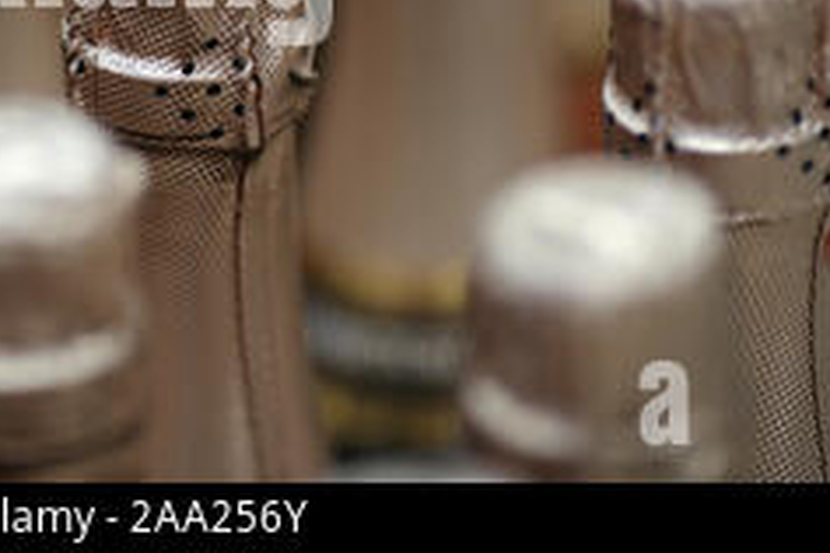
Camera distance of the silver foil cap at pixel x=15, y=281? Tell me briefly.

Roughly 23.3 inches.

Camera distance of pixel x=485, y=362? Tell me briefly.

Roughly 23.8 inches.

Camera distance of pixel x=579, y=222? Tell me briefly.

Roughly 23.6 inches.

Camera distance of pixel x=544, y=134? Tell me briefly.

Roughly 32.5 inches.

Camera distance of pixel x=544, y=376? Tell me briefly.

Roughly 23.6 inches.

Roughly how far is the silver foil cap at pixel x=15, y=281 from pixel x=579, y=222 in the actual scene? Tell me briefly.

2.7 inches

